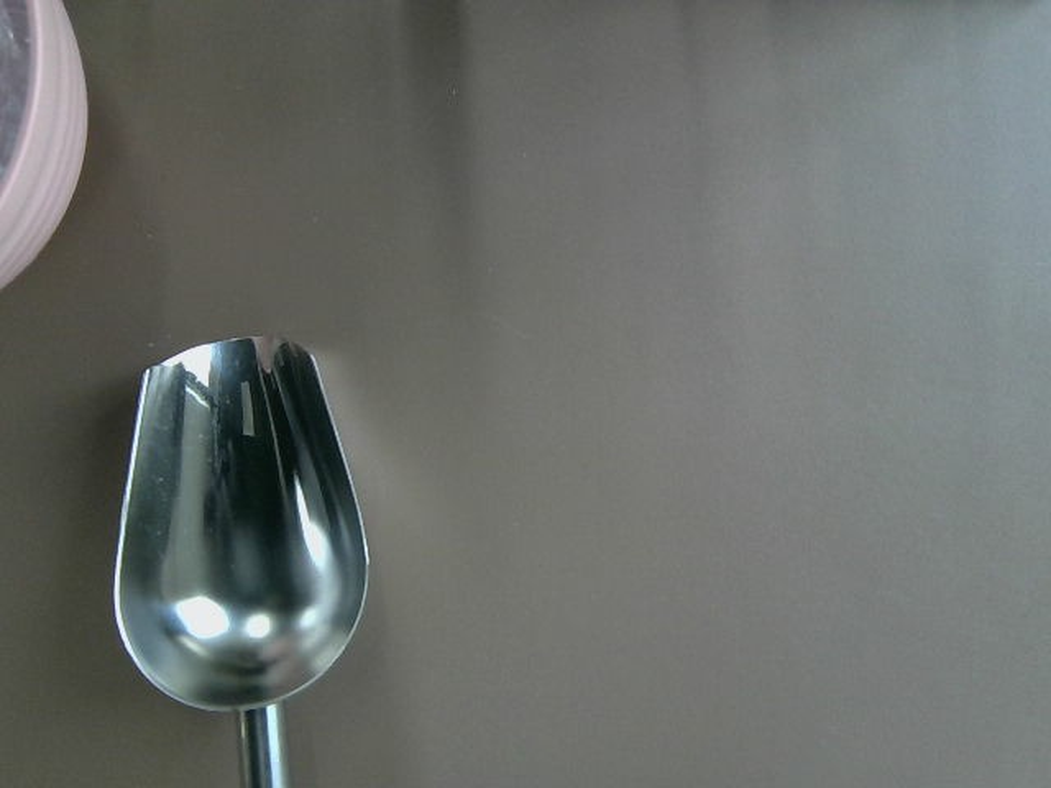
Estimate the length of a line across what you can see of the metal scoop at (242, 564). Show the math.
Actual span ≈ 14.5 cm
Endpoints: (228, 709), (265, 340)
Span in the image = √((265 - 228)² + (709 - 340)²) = 371 px
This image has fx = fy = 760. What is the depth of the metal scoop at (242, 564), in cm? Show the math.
Depth = focal length × actual span / span in the image = 760 × 14.5 / 371 = 29.7 cm
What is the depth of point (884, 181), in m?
0.343
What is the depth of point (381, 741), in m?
0.332
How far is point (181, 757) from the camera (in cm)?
32.7
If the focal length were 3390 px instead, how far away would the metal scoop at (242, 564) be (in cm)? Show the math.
Depth = focal length × actual span / span in the image = 3390 × 14.5 / 371 = 132.5 cm
